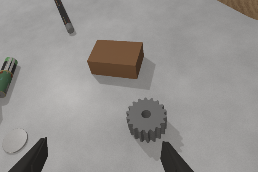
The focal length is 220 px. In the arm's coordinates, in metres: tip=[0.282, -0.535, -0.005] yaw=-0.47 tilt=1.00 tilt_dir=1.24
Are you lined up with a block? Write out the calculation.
Block: pixel (116, 59)
Spot straight below the gripper: (111, 160)
Offset right in the picture ≈ 0.009 m
Offset up in the picture ≈ 0.093 m
Picture right, in the arm's axes = (cos(yaw), sin(yaw)) = (cos(-0.47), sin(-0.47)) = (0.892, -0.453)
Picture up, in the arm's axes = (-sin(yaw), cos(yaw)) = (0.453, 0.892)
Move = offset right × picture right + offset up × picture up = 0.009 × (0.892, -0.453) + 0.093 × (0.453, 0.892) = (0.050, 0.079) m
Goal = tip + move = (0.282, -0.535) + (0.050, 0.079) = (0.332, -0.456) m
Length of the move = √(0.050² + 0.079²) = 0.093 m
Lined up (within 0.02 m)? 0.093 ≥ 0.02, so no
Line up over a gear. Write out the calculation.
Gear: pixel (149, 124)
Spot straight below the gripper: (111, 160)
Offset right in the picture ≈ 0.033 m
Offset up in the picture ≈ 0.019 m
Picture right, in the arm's axes = (cos(yaw), sin(yaw)) = (cos(-0.47), sin(-0.47)) = (0.892, -0.453)
Picture up, in the arm's axes = (-sin(yaw), cos(yaw)) = (0.453, 0.892)
Move = offset right × picture right + offset up × picture up = 0.033 × (0.892, -0.453) + 0.019 × (0.453, 0.892) = (0.038, 0.002) m
Goal = tip + move = (0.282, -0.535) + (0.038, 0.002) = (0.320, -0.533) m
Length of the move = √(0.038² + 0.002²) = 0.038 m
Lined up before moving (within 0.02 m)? 0.038 ≥ 0.02, so no
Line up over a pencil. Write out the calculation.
Pencil: pixel (64, 17)
Spot straight below the gripper: (111, 160)
Offset right in the picture ≈ -0.065 m
Offset up in the picture ≈ 0.198 m
Picture right, in the arm's axes = (cos(yaw), sin(yaw)) = (cos(-0.47), sin(-0.47)) = (0.892, -0.453)
Picture up, in the arm's axes = (-sin(yaw), cos(yaw)) = (0.453, 0.892)
Move = offset right × picture right + offset up × picture up = -0.065 × (0.892, -0.453) + 0.198 × (0.453, 0.892) = (0.032, 0.206) m
Goal = tip + move = (0.282, -0.535) + (0.032, 0.206) = (0.314, -0.329) m
Length of the move = √(0.032² + 0.206²) = 0.208 m
Lined up before moving (within 0.02 m)? 0.208 ≥ 0.02, so no
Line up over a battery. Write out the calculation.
Battery: pixel (4, 78)
Spot straight below the gripper: (111, 160)
Offset right in the picture ≈ -0.117 m
Offset up in the picture ≈ 0.093 m
Picture right, in the arm's axes = (cos(yaw), sin(yaw)) = (cos(-0.47), sin(-0.47)) = (0.892, -0.453)
Picture up, in the arm's axes = (-sin(yaw), cos(yaw)) = (0.453, 0.892)
Move = offset right × picture right + offset up × picture up = -0.117 × (0.892, -0.453) + 0.093 × (0.453, 0.892) = (-0.062, 0.136) m
Goal = tip + move = (0.282, -0.535) + (-0.062, 0.136) = (0.220, -0.399) m
Length of the move = √((-0.062)² + 0.136²) = 0.149 m
Lined up before moving (within 0.02 m)? 0.149 ≥ 0.02, so no
